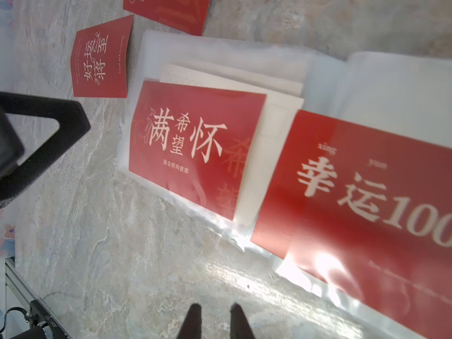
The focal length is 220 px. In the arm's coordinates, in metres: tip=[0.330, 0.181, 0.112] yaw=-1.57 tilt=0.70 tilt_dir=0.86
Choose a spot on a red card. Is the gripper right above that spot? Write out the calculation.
Red card: at (407, 219)
Where the gripper would land: (277, 261)
Error right in the picture ≈ 0.075 m
Error up in the picture ≈ 0.036 m
Picture right, in the arm's axes = (cos(yaw), sin(yaw)) = (cos(-1.57), sin(-1.57)) = (0.001, -1.000)
Picture up, in the arm's axes = (-sin(yaw), cos(yaw)) = (1.000, 0.001)
Move = error right × picture right + error up × picture up = 0.075 × (0.001, -1.000) + 0.036 × (1.000, 0.001) = (0.036, -0.075) m
Goal = tip + move = (0.330, 0.181) + (0.036, -0.075) = (0.366, 0.106) m
Distance to move = √(0.036² + (-0.075)²) = 0.083 m
Lined up (within 0.02 m)? 0.083 ≥ 0.02, so no
